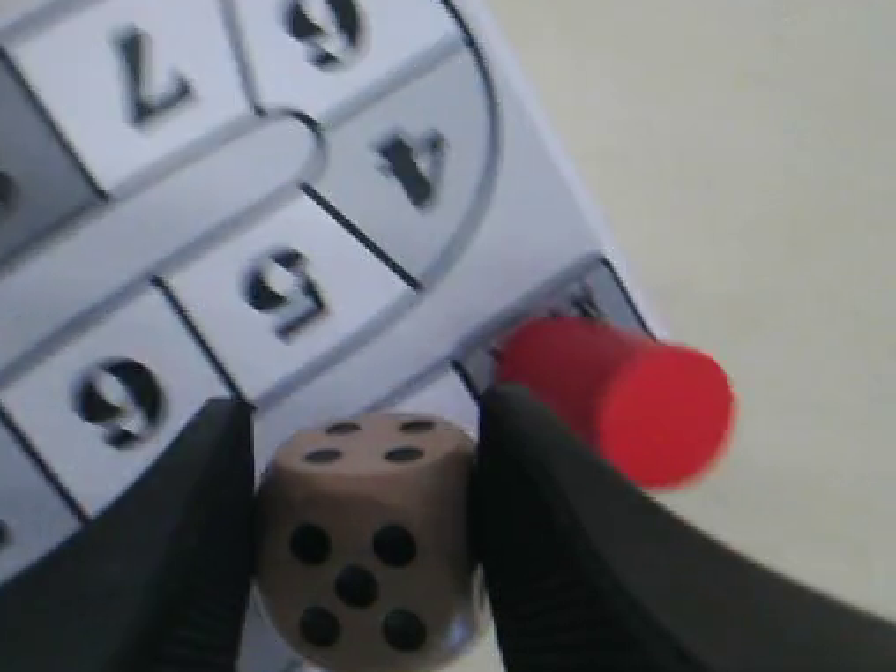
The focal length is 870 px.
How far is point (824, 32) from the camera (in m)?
0.258
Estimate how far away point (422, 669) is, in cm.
11.4
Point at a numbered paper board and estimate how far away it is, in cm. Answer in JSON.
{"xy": [254, 166], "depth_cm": 22.1}
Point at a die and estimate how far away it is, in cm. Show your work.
Pixel: (369, 575)
Edges: (258, 555), (469, 541)
Apparent size = √((469 − 258)² + (555 − 541)²) = 211 px
Physical size ≈ 2.8 cm
Distance = focal length × physical size / apparent size = 870 × 2.8 / 211 = 11.5 cm
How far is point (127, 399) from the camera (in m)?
0.216
